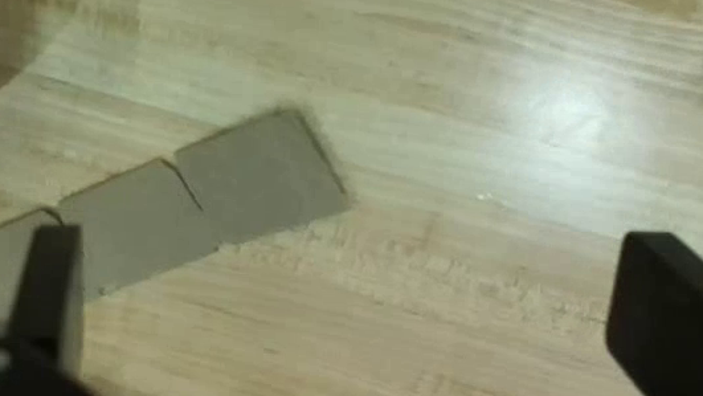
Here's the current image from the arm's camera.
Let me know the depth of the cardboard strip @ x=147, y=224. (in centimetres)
Relative to the camera, the cardboard strip @ x=147, y=224 sits at a depth of 35.3 centimetres.
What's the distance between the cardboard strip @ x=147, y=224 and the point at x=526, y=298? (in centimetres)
The cardboard strip @ x=147, y=224 and the point at x=526, y=298 sit about 14.0 centimetres from each other.
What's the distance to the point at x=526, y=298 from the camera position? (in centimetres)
The range from the camera to the point at x=526, y=298 is 37.2 centimetres.
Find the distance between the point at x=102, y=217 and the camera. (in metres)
Looking through the camera, the point at x=102, y=217 is about 0.352 metres away.
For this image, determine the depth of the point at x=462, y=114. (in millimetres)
The z-distance from the camera to the point at x=462, y=114 is 334 millimetres.
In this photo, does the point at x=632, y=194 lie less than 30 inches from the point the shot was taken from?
yes
